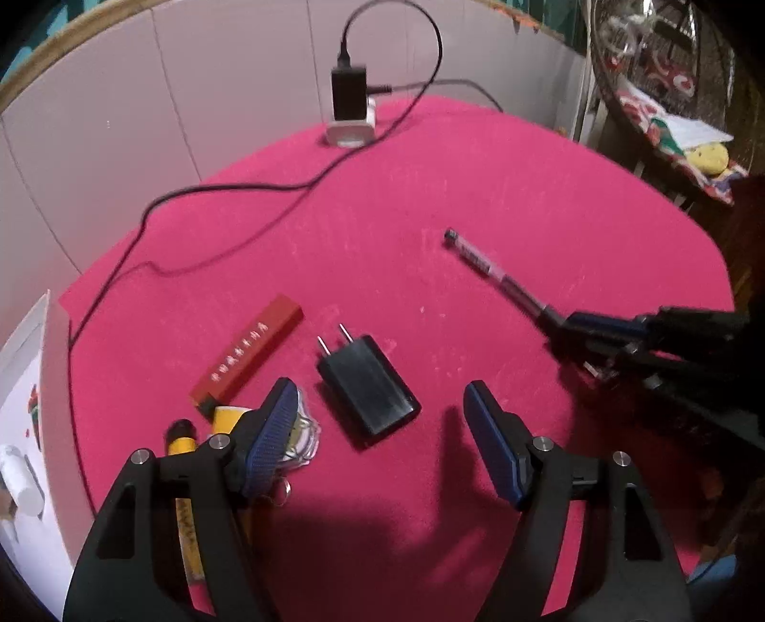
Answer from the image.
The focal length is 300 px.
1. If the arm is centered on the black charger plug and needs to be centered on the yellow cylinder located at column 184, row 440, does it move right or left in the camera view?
left
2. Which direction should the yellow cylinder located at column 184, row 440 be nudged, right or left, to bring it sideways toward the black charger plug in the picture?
right
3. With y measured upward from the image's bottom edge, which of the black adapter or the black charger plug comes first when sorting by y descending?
the black adapter
